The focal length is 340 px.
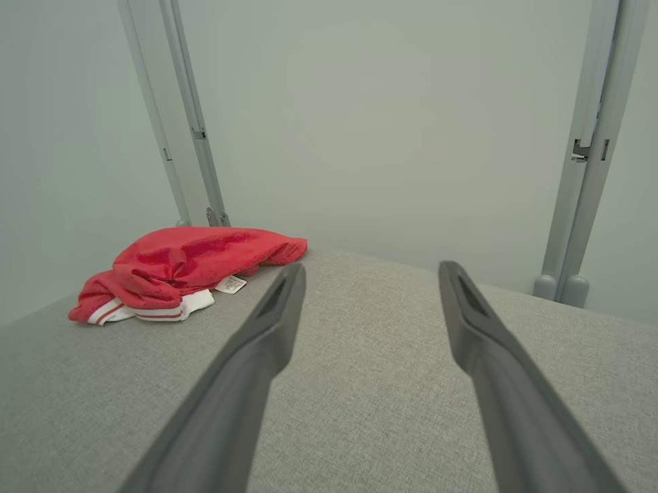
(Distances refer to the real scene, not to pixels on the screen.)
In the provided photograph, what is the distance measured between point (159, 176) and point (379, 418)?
938mm

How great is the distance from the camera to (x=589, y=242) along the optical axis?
562mm

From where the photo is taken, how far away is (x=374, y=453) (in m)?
0.219

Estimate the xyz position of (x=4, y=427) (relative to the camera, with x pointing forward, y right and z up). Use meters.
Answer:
(0.291, -0.275, -0.154)

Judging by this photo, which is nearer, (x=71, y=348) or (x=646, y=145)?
(x=71, y=348)

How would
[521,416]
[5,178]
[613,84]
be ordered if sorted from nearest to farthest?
[521,416] < [613,84] < [5,178]

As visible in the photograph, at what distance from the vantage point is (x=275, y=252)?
1.523 ft

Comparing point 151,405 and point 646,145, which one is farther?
point 646,145

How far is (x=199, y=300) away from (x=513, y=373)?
0.381m

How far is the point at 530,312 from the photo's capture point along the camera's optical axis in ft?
1.122

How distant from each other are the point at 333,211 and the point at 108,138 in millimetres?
575

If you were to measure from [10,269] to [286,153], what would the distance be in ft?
2.137

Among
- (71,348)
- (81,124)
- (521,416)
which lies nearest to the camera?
(521,416)

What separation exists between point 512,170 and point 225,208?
850 millimetres

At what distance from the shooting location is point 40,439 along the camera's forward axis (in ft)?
0.900

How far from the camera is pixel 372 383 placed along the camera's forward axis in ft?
0.885

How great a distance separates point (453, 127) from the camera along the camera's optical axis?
609 mm

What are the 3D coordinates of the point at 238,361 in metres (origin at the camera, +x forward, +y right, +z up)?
(0.073, -0.019, -0.024)

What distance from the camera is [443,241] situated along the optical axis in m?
0.712

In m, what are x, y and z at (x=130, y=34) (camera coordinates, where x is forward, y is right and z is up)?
(0.837, -0.485, 0.520)

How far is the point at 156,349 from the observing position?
1.127 ft

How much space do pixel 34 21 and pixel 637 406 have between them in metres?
1.115

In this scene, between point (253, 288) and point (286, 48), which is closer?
point (253, 288)
